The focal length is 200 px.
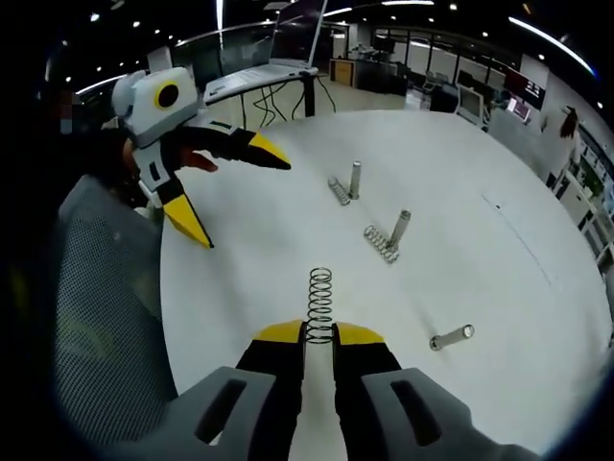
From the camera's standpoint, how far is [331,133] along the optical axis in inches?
17.22

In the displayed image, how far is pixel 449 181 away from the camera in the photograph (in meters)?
0.33

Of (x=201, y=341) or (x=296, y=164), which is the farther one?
(x=296, y=164)

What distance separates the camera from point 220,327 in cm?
17.9

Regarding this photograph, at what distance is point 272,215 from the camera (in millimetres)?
273

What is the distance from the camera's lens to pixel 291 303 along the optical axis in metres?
0.20

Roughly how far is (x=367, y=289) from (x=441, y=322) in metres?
0.10

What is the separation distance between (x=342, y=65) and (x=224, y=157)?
18.199ft

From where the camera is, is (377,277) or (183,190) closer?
(183,190)

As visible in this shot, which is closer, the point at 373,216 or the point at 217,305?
the point at 217,305

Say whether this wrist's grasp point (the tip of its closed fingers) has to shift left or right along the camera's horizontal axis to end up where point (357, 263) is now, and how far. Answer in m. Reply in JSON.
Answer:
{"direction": "right", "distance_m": 0.044}

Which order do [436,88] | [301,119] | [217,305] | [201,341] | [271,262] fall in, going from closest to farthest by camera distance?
[201,341]
[217,305]
[271,262]
[301,119]
[436,88]

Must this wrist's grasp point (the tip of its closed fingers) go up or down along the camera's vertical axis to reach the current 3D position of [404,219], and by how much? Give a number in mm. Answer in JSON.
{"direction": "up", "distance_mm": 77}

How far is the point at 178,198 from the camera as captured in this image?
0.13 m

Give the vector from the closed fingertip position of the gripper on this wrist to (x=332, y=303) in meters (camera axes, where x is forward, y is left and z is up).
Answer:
(0.071, -0.013, -0.007)

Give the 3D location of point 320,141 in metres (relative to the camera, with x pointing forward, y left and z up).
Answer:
(0.408, -0.012, 0.201)

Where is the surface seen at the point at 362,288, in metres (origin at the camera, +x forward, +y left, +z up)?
(0.206, -0.050, -0.057)

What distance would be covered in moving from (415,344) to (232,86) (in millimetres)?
542

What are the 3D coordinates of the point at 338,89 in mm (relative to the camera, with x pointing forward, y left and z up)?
(3863, -538, 3382)

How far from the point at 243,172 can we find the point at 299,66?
1.006 ft

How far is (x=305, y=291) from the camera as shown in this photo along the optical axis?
20.5 centimetres

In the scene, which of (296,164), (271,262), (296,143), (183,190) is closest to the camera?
(183,190)

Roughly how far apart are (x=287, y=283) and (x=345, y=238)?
0.295 ft

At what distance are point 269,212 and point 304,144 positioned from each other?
0.677 feet

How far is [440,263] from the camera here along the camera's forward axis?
22.0 cm

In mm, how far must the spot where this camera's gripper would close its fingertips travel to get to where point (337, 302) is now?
75

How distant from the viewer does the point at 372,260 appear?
227mm
